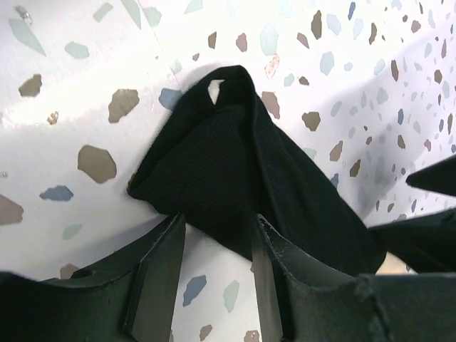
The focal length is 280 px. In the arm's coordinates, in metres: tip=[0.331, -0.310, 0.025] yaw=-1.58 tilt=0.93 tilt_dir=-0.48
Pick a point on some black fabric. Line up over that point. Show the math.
Black fabric: at (221, 165)
Going straight down, the gripper lands at: (208, 215)
Gap right in the picture ≈ 0.007 m
Gap up in the picture ≈ 0.028 m
Picture right, in the arm's axes = (cos(yaw), sin(yaw)) = (cos(-1.58), sin(-1.58)) = (-0.009, -1.000)
Picture up, in the arm's axes = (-sin(yaw), cos(yaw)) = (1.000, -0.009)
Move = gap right * picture right + gap up * picture up = 0.007 * (-0.009, -1.000) + 0.028 * (1.000, -0.009) = (0.028, -0.007) m
New position = tip + move = (0.331, -0.310) + (0.028, -0.007) = (0.359, -0.317) m
Distance to move = sqrt(0.028^2 + (-0.007)^2) = 0.029 m
Lined up already (within 0.02 m)? 0.029 >= 0.02, so no
